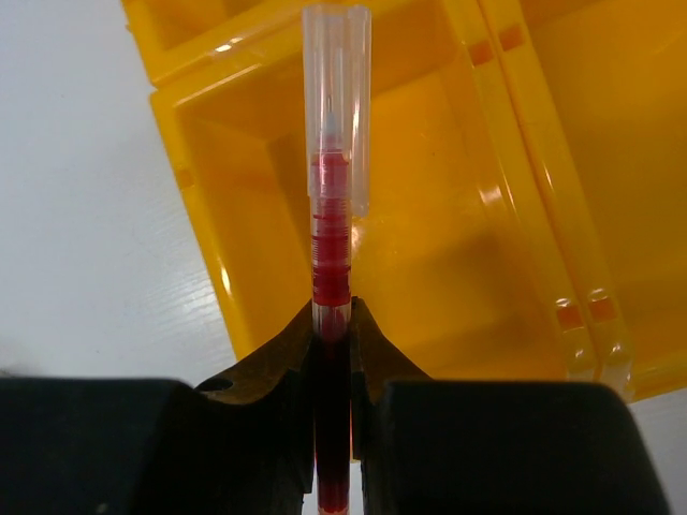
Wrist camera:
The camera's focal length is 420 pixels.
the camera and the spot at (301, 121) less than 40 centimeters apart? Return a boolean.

true

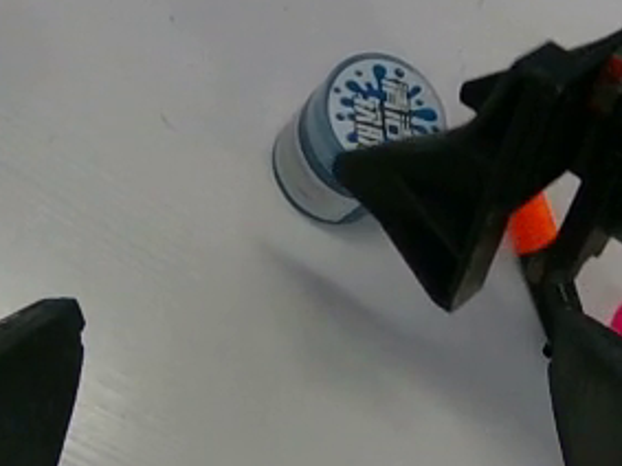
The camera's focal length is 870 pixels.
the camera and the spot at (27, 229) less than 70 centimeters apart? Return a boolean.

true

